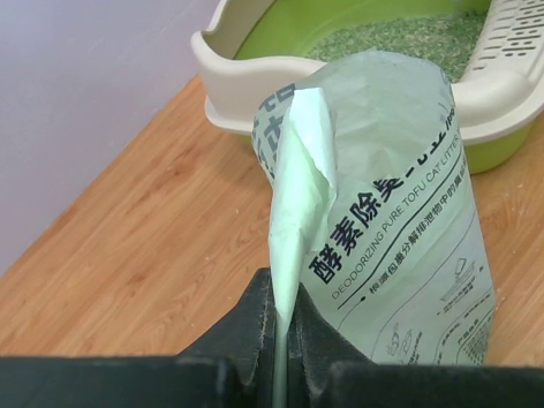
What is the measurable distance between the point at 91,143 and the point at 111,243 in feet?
0.592

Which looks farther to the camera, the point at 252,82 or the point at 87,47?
the point at 87,47

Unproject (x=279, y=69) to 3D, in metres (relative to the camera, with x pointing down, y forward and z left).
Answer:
(-0.115, 0.394, -0.007)

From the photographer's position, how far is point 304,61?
38.3 centimetres

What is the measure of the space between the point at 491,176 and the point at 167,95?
0.523 meters

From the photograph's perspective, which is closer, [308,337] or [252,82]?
[308,337]

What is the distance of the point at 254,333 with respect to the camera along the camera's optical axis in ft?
0.298

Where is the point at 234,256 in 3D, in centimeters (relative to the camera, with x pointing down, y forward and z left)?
(5.7, 49.0, 4.0)

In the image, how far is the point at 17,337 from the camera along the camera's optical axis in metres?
0.577

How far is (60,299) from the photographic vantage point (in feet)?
1.915

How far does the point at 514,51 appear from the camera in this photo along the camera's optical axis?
35.6 cm

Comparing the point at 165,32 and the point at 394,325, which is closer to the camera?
the point at 394,325

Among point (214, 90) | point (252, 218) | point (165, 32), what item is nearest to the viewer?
point (214, 90)

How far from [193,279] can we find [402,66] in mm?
363

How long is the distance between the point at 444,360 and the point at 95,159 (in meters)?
0.616

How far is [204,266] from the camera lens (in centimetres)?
50.1

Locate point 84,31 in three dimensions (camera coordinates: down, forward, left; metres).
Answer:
(-0.235, 0.630, 0.255)

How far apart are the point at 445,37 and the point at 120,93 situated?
0.463m

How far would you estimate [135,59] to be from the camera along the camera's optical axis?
0.689m

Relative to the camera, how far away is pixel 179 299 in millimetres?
491

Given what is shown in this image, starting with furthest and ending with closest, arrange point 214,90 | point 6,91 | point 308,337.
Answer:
point 6,91, point 214,90, point 308,337

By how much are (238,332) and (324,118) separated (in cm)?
6.5

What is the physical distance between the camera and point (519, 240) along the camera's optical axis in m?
0.359
